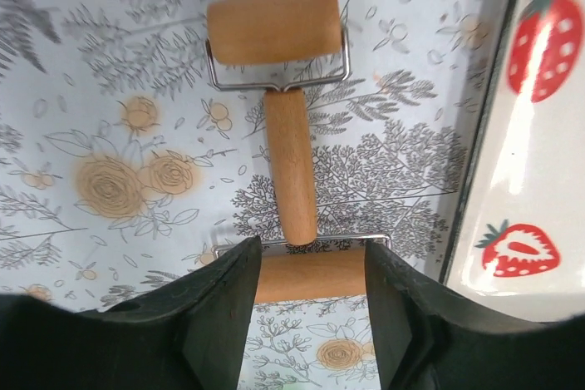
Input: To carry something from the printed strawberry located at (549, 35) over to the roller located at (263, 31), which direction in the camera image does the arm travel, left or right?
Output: left
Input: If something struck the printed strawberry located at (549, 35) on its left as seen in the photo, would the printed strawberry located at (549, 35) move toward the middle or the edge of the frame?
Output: the edge
